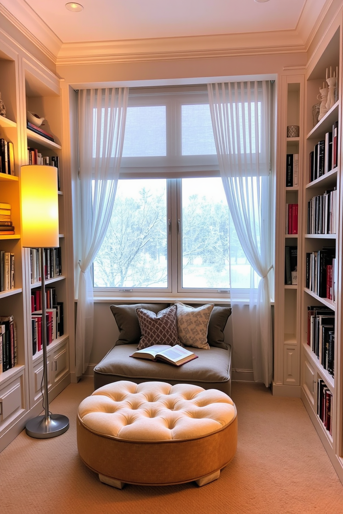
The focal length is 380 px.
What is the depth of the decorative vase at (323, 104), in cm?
267.2
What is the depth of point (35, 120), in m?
2.906
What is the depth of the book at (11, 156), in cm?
253.9
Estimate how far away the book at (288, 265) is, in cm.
313.7
